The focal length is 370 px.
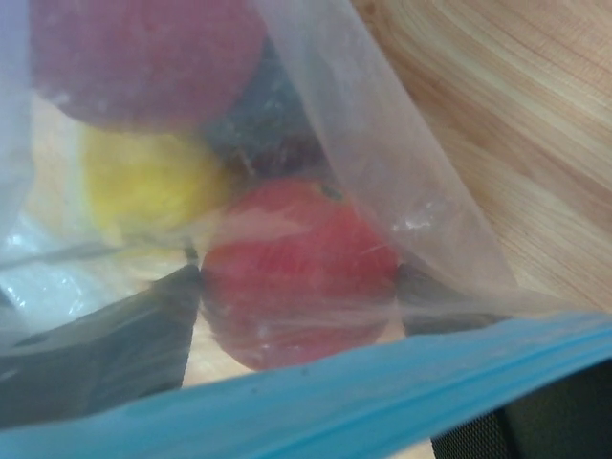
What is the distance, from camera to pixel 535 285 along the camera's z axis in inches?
6.41

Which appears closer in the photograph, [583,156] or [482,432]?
[482,432]

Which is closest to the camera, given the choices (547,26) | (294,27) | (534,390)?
(534,390)

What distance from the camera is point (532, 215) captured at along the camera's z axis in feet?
0.521

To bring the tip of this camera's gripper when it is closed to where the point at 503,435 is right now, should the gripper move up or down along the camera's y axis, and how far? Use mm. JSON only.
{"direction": "down", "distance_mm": 20}

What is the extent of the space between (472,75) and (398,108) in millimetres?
33

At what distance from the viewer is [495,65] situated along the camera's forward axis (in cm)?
15.4

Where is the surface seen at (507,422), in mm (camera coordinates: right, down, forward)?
(38, 36, 68)

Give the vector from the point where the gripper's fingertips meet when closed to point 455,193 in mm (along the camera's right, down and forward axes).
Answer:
(71, -36, 19)

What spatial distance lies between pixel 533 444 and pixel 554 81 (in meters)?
0.142

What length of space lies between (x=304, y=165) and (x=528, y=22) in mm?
111

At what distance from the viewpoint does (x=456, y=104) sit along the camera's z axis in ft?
0.530

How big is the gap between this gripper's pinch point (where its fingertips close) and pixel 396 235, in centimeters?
5.5

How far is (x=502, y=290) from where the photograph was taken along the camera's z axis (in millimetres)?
167

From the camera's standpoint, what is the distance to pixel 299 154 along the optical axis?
0.186 metres

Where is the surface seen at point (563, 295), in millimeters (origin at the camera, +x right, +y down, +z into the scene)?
(114, 30, 160)

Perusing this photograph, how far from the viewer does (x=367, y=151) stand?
17.8cm

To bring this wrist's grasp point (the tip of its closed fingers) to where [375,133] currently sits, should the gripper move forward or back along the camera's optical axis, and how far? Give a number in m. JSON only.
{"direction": "forward", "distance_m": 0.027}

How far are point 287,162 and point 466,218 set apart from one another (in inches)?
3.50

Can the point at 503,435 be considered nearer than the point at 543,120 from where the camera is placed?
Yes

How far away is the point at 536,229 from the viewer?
0.159 metres

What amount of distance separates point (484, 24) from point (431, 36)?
2.1cm

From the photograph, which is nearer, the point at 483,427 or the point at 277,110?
the point at 483,427

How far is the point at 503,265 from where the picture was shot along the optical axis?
166 millimetres

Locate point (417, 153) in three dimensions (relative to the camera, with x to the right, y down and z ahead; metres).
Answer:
(0.053, -0.034, 0.171)

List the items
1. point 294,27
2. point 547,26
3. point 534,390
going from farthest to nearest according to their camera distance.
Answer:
point 294,27
point 547,26
point 534,390

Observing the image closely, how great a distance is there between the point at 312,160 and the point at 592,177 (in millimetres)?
120
